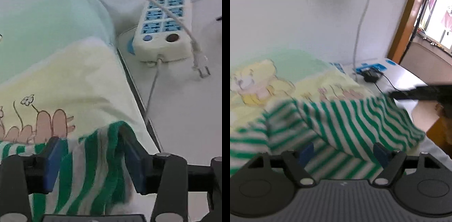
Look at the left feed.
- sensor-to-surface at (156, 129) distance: 0.352 m
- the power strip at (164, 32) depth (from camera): 0.421 m
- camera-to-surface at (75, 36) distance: 0.329 m
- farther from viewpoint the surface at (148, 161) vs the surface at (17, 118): the surface at (17, 118)
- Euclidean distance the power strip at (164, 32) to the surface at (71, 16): 0.156 m
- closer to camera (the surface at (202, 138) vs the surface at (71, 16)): the surface at (202, 138)
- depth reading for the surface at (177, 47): 0.397 m
